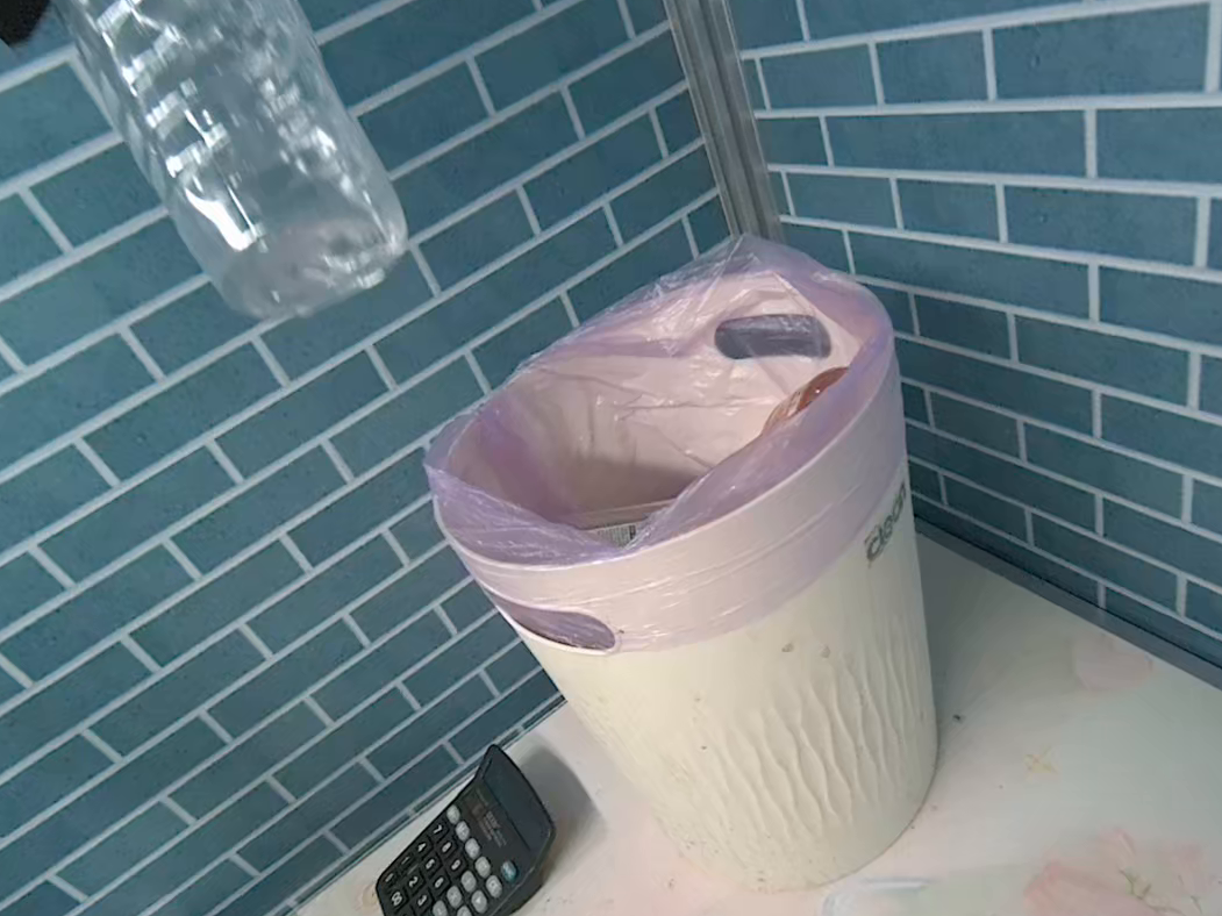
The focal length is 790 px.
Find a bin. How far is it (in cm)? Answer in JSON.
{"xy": [724, 552], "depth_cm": 33.9}
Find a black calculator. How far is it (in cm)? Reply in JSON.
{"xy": [461, 877], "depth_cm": 60.5}
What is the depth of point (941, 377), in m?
0.633
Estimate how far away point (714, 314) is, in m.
0.507
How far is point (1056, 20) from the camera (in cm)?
40.5
